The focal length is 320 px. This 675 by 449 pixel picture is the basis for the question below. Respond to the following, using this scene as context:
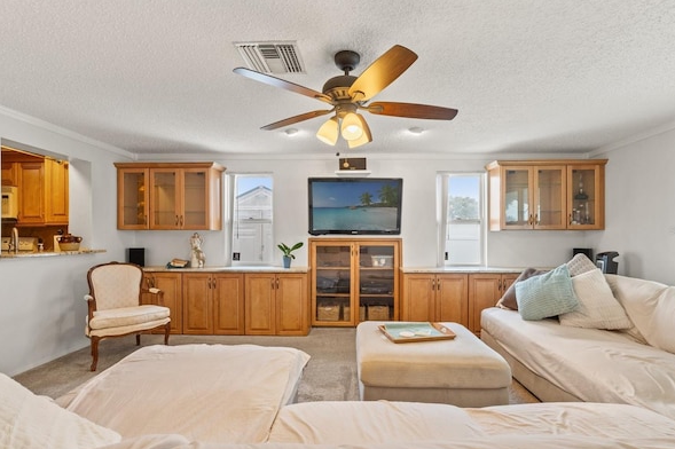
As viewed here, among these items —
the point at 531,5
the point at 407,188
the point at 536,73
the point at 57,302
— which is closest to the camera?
the point at 531,5

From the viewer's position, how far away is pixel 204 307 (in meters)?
4.00

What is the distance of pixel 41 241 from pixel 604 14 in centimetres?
610

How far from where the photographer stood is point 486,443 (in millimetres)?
616

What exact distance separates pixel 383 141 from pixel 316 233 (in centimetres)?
153

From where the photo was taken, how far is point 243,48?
1.82 m

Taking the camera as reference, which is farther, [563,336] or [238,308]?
[238,308]

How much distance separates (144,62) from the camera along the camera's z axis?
2054 mm

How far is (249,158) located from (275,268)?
161 cm

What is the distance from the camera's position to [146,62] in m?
2.05

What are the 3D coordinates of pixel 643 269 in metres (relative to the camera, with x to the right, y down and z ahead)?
(3.32, 0.49, 3.37)

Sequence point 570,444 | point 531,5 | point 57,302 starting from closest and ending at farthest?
point 570,444, point 531,5, point 57,302

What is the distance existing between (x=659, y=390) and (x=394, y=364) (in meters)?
1.37

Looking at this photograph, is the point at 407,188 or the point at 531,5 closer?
the point at 531,5

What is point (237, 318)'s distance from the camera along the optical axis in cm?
397

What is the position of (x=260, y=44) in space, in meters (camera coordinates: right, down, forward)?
(-0.42, -1.00, 1.79)

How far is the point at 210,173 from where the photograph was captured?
4.24 metres

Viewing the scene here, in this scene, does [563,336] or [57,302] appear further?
[57,302]

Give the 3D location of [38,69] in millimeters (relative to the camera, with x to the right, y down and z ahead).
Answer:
(-1984, -1028, 2176)

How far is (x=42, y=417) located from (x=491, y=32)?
2399mm

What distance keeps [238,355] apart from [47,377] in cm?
240

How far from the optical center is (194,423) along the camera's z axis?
1191 mm

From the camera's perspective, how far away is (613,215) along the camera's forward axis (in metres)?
3.80
